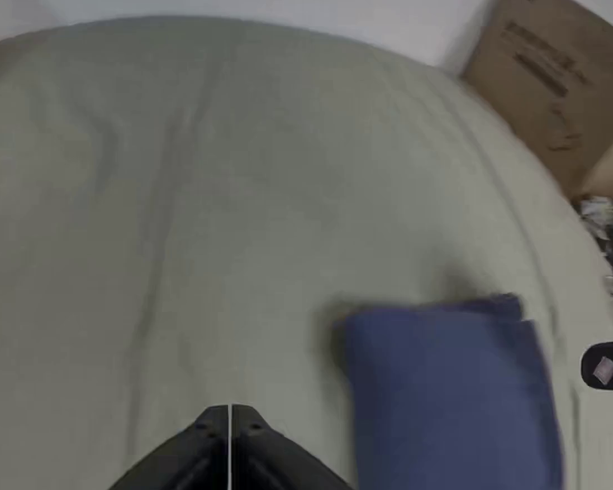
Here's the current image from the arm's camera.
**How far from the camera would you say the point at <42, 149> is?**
approximately 25.3 centimetres

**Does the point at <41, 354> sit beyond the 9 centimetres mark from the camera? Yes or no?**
yes

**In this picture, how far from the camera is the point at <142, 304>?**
approximately 19.4 centimetres

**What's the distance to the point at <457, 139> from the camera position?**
approximately 54.8 centimetres

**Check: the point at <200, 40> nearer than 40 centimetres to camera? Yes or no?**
no

